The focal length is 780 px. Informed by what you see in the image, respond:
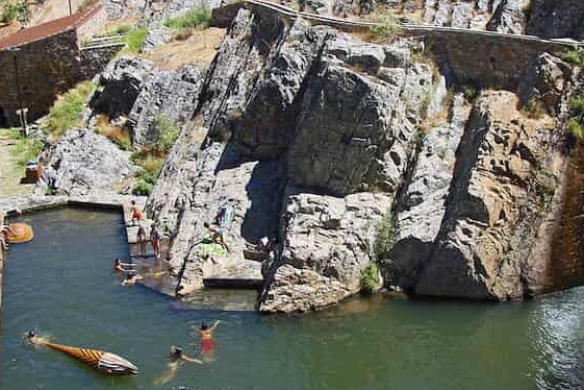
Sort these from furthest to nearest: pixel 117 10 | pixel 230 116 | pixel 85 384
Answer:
pixel 117 10 → pixel 230 116 → pixel 85 384

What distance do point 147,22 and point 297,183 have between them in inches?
675

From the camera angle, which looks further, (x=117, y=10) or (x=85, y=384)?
(x=117, y=10)

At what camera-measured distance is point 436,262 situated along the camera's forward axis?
21.5m

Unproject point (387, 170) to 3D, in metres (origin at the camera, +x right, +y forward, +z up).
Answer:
(2.85, 23.15, 0.73)

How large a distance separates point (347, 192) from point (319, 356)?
18.7 feet

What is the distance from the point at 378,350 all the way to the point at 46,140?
18669 millimetres

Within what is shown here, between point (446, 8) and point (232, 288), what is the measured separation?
13586mm

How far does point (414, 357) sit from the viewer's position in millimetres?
19068

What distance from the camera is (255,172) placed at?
26099 millimetres

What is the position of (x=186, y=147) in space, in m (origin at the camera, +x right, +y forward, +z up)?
(-3.82, 28.78, 1.73)

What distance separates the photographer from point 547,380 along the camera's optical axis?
17.6 meters

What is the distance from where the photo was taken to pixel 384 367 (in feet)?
61.8

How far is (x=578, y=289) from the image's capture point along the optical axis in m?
21.5

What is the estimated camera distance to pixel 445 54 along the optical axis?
24459 millimetres

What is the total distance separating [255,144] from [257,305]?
23.0 ft

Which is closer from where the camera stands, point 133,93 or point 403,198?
point 403,198

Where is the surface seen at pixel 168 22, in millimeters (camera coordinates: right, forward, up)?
(-5689, 36243, 7938)

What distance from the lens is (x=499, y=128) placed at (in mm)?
22079

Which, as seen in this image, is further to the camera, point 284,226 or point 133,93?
point 133,93

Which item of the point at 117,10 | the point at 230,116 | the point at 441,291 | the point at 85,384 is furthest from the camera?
the point at 117,10

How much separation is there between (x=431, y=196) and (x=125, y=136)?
46.1ft

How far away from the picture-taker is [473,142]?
2258cm
